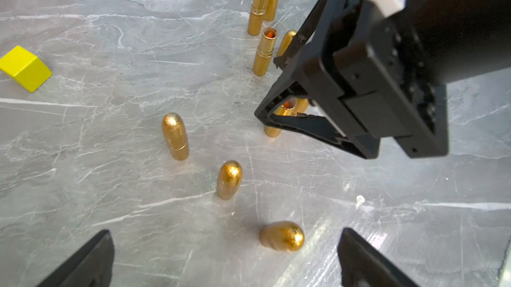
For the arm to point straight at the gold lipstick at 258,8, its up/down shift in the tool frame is 2.5 in up.
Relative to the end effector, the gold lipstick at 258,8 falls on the right.
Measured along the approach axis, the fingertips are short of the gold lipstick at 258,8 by 9.7 in.
